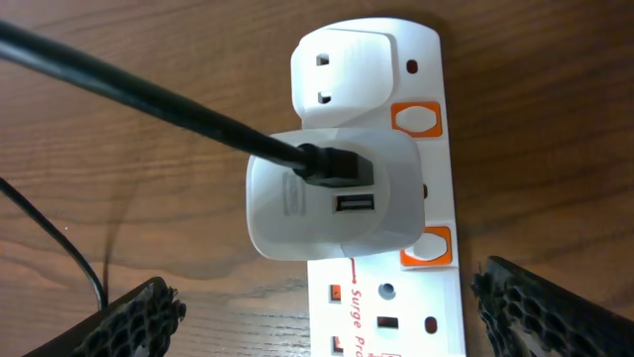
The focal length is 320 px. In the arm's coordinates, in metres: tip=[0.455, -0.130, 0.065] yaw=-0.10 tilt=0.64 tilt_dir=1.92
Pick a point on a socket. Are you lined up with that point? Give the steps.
Socket: pixel (397, 307)
Going straight down, the gripper lands at: (349, 270)
Gap right in the image ≈ 0.021 m
Gap up in the image ≈ -0.015 m
Image right, in the arm's axes = (cos(yaw), sin(yaw)) = (cos(-0.10), sin(-0.10)) = (0.995, -0.100)
Image up, in the arm's axes = (-sin(yaw), cos(yaw)) = (0.100, 0.995)
Move = gap right * image right + gap up * image up = 0.021 * (0.995, -0.100) + (-0.015) * (0.100, 0.995) = (0.019, -0.017) m
Goal = tip + move = (0.455, -0.130) + (0.019, -0.017) = (0.474, -0.147) m
Distance to move = sqrt(0.019^2 + (-0.017)^2) = 0.025 m
Lined up (within 0.02 m)? 0.025 >= 0.02, so no
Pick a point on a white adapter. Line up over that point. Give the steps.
White adapter: pixel (332, 193)
Going straight down, the gripper lands at: (349, 270)
Gap right in the image ≈ 0.001 m
Gap up in the image ≈ 0.031 m
Image right, in the arm's axes = (cos(yaw), sin(yaw)) = (cos(-0.10), sin(-0.10)) = (0.995, -0.100)
Image up, in the arm's axes = (-sin(yaw), cos(yaw)) = (0.100, 0.995)
Move = gap right * image right + gap up * image up = 0.001 * (0.995, -0.100) + 0.031 * (0.100, 0.995) = (0.004, 0.031) m
Goal = tip + move = (0.455, -0.130) + (0.004, 0.031) = (0.459, -0.099) m
Distance to move = sqrt(0.004^2 + 0.031^2) = 0.031 m
Lined up to begin with (within 0.02 m)? 0.031 >= 0.02, so no
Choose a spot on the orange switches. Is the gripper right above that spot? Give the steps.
Orange switches: pixel (416, 117)
Going straight down, the gripper lands at: (349, 270)
Gap right in the image ≈ 0.030 m
Gap up in the image ≈ 0.067 m
Image right, in the arm's axes = (cos(yaw), sin(yaw)) = (cos(-0.10), sin(-0.10)) = (0.995, -0.100)
Image up, in the arm's axes = (-sin(yaw), cos(yaw)) = (0.100, 0.995)
Move = gap right * image right + gap up * image up = 0.030 * (0.995, -0.100) + 0.067 * (0.100, 0.995) = (0.037, 0.064) m
Goal = tip + move = (0.455, -0.130) + (0.037, 0.064) = (0.492, -0.066) m
Distance to move = sqrt(0.037^2 + 0.064^2) = 0.074 m
Lined up (within 0.02 m)? 0.074 >= 0.02, so no
